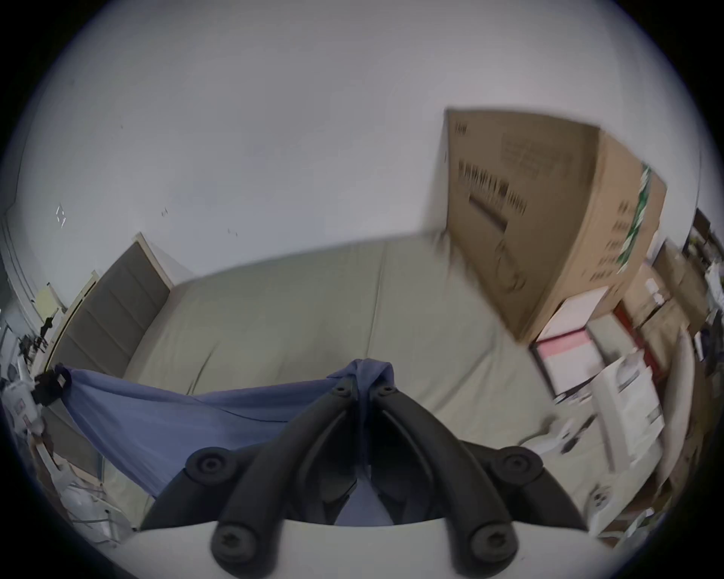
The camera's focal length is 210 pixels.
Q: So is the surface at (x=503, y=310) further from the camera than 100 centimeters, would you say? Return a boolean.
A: False
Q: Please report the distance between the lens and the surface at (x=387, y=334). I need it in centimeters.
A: Around 52.6 centimeters.
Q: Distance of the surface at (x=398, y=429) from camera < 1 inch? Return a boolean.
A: False
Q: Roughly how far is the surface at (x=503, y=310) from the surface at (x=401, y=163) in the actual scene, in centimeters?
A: My estimate is 59.0 centimeters.
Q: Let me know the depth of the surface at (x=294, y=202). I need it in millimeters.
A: The surface at (x=294, y=202) sits about 745 millimeters away.
